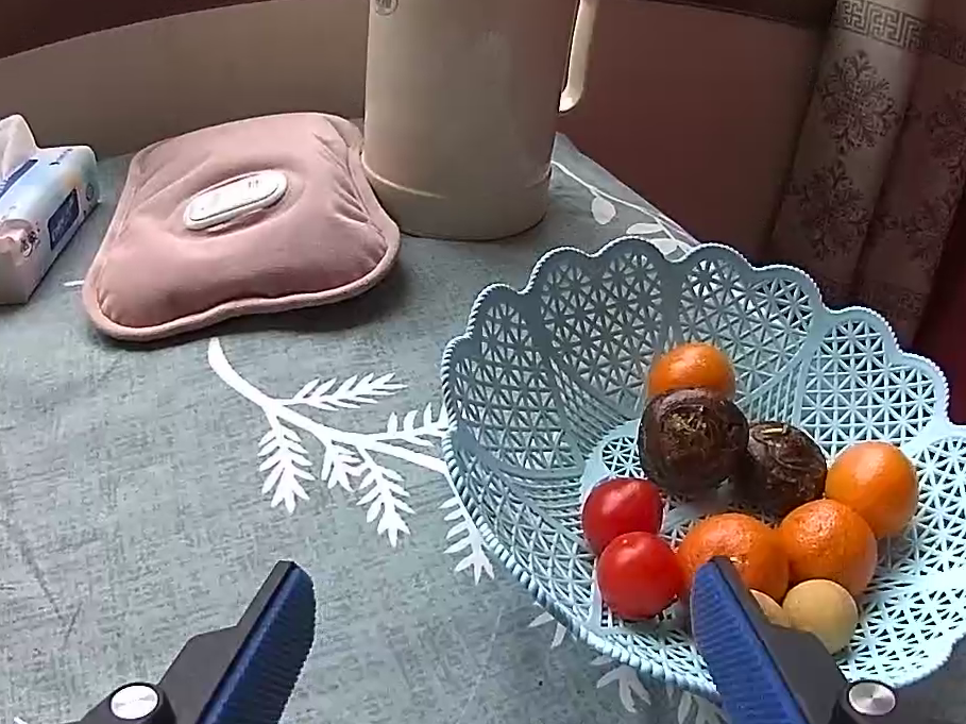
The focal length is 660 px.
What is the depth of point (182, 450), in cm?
24.5
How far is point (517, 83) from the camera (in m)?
0.343
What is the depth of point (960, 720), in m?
0.175
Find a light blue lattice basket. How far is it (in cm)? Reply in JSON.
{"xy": [547, 365], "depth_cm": 27.1}
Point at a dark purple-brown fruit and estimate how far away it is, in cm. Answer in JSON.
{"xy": [689, 432], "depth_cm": 23.2}
